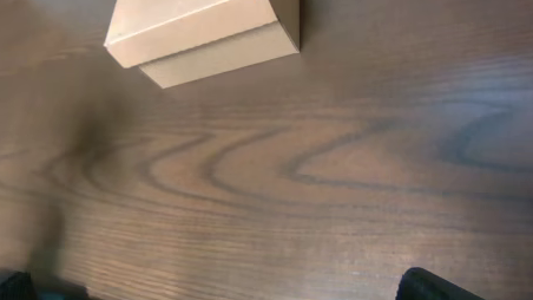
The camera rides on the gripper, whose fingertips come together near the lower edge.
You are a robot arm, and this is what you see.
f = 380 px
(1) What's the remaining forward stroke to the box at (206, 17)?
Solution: 32.5 cm from the fingertips.
